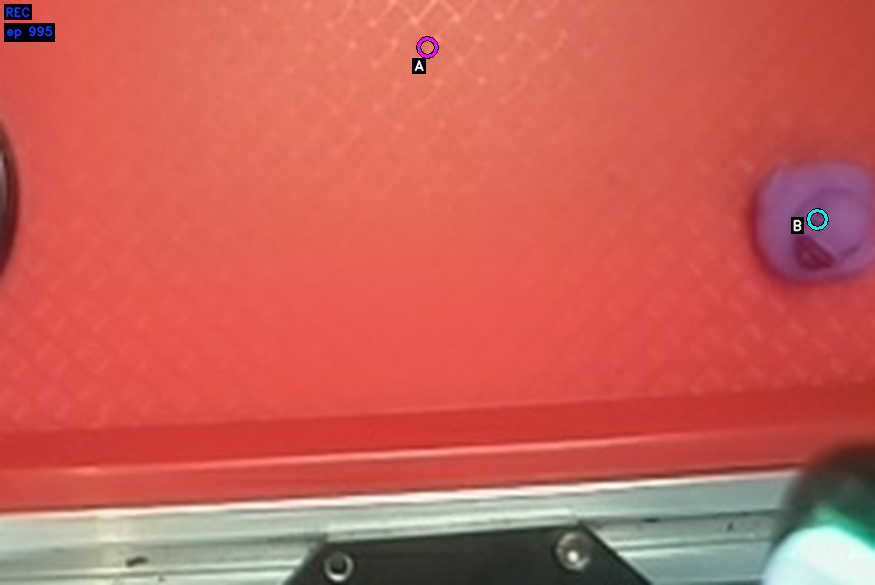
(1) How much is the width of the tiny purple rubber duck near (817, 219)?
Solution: 3.0 cm
